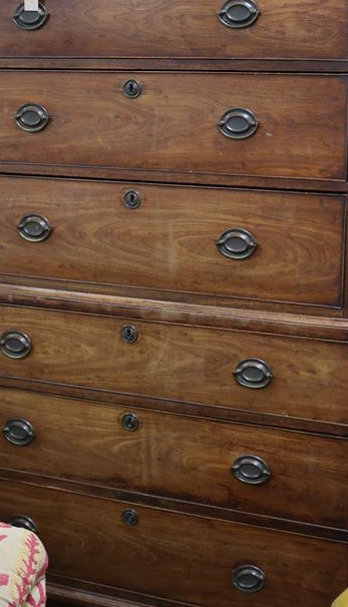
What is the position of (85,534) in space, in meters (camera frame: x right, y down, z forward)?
(-0.21, 0.55, 2.40)

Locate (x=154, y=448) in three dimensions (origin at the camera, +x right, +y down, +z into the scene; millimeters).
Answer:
(-43, 325, 2264)

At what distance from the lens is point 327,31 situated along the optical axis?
1.93 meters

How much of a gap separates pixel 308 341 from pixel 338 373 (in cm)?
9

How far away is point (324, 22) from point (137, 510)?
116cm

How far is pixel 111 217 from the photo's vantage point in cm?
220

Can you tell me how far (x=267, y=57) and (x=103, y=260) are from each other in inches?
23.0

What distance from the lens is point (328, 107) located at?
6.45ft

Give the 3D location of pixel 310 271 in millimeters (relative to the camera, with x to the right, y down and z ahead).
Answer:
(281, -65, 2055)

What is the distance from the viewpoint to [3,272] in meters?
2.35

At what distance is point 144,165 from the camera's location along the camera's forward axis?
2145 millimetres

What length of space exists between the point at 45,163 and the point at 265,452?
2.64 ft

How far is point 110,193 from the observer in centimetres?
219

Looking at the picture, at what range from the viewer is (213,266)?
2132mm

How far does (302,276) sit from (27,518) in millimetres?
927

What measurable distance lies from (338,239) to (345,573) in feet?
2.35

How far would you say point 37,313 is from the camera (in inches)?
91.1

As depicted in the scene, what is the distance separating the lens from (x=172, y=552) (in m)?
2.31
